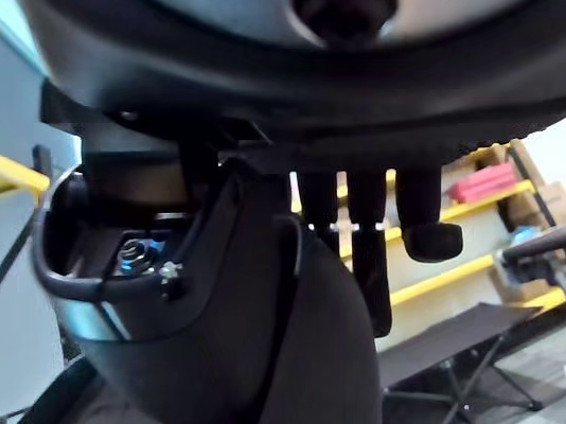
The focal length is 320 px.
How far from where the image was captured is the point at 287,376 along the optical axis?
69 millimetres

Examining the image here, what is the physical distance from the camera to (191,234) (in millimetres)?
63

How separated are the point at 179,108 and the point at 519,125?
67mm

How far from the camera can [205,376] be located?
62mm

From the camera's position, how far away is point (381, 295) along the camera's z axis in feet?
0.45

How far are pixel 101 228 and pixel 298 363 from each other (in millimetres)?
50

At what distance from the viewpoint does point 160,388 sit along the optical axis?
6.3cm

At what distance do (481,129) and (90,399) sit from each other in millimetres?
124

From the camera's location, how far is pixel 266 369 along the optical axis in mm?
69

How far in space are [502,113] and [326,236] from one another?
0.271 ft

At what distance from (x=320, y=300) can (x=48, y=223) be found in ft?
0.20

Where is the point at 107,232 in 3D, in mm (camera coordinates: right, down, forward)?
(-34, 4, 67)

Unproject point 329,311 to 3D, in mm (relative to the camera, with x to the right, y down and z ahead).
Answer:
(12, 26, 83)

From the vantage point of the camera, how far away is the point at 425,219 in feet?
0.43

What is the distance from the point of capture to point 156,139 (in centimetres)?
6.4

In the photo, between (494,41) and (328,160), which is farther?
(328,160)

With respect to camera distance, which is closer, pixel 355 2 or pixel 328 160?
pixel 355 2

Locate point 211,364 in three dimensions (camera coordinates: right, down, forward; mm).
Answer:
(-13, 28, 61)

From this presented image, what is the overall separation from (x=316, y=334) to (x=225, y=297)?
0.03 metres

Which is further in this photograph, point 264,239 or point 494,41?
point 264,239

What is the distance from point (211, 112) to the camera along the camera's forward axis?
6.2 centimetres
